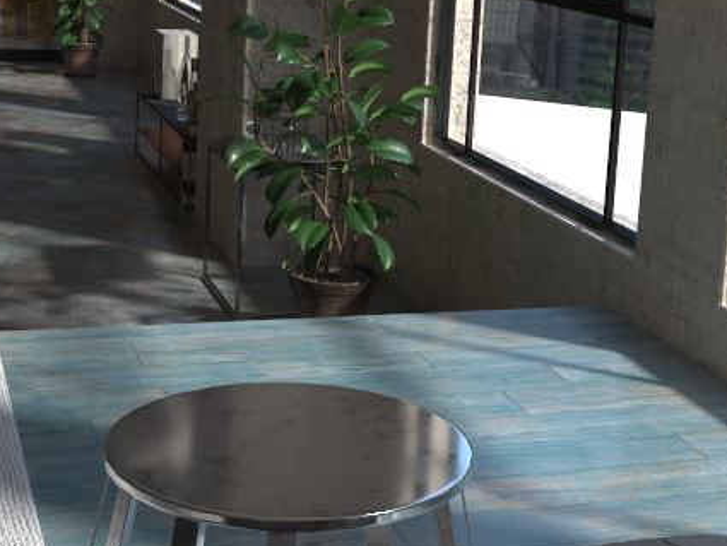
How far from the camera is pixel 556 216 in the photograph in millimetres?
4666

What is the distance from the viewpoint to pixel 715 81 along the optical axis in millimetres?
3721

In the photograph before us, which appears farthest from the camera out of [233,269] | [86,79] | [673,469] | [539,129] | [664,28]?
[86,79]

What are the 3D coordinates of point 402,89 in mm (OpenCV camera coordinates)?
(157, -729, 6001)

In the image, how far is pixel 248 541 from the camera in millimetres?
2735

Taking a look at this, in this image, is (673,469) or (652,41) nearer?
(673,469)

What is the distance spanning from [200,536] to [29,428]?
1.16 m

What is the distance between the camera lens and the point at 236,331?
394 cm

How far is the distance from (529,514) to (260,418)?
1075 millimetres

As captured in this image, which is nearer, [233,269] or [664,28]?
[664,28]

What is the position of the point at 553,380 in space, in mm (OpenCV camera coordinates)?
(457, 257, 3670)

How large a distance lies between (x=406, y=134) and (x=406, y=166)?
1.93ft

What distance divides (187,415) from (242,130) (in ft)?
14.2

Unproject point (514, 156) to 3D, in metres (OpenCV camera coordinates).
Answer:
(0.51, -0.40, 5.14)

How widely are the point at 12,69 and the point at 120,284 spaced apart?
20.6 ft

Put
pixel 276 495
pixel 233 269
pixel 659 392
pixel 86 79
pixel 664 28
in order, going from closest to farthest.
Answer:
1. pixel 276 495
2. pixel 659 392
3. pixel 664 28
4. pixel 233 269
5. pixel 86 79

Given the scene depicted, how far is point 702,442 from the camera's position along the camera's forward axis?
3312 mm

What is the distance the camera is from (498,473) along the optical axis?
3.09 metres

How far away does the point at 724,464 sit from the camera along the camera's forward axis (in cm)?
319

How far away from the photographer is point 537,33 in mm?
4909

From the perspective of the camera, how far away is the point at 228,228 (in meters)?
6.47

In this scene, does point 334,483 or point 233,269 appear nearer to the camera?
point 334,483

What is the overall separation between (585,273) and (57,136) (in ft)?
17.3
